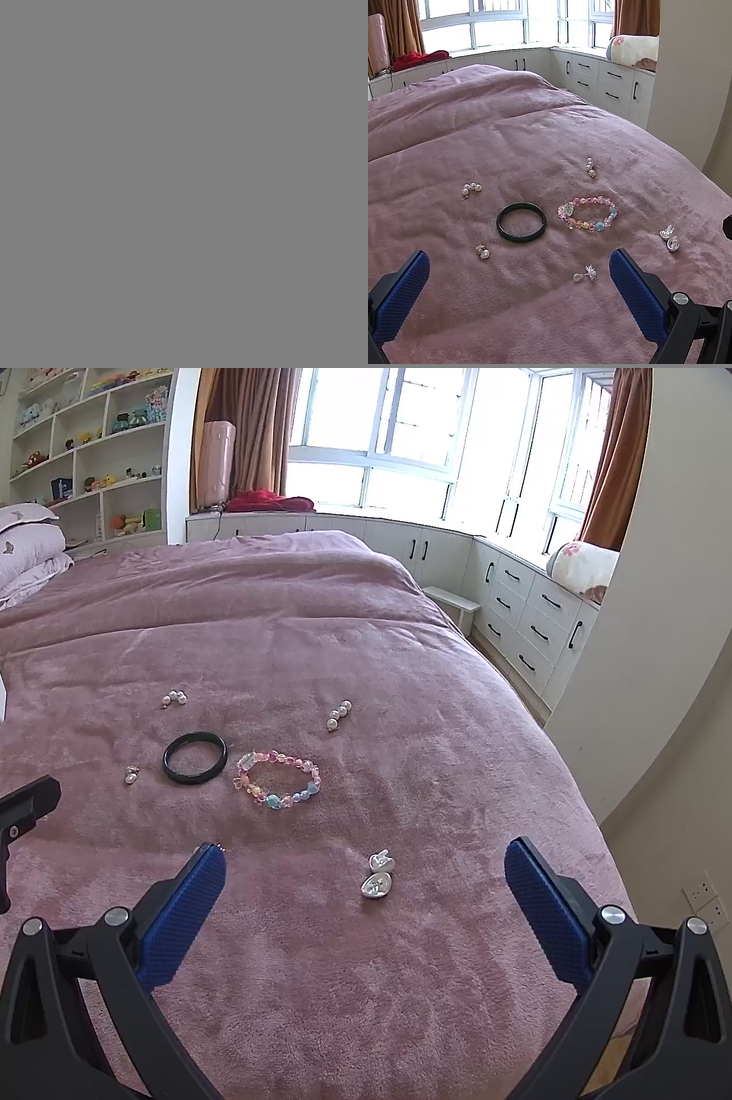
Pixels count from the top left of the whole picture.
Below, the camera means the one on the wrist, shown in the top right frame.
Compare the pink bed cover at pixel 442,164 with the point at 704,172: which one is closer to the camera?
Answer: pink bed cover at pixel 442,164
How far is the point at 623,84 from me, looking through this camera? Measure in millimetres. Just the number.
Answer: 1444
depth of the point at 586,184
Measure in millimetres. Just the number.
Answer: 375
What's the camera's distance to the point at 469,343? Measure in millimetres. Just the number.
Answer: 174
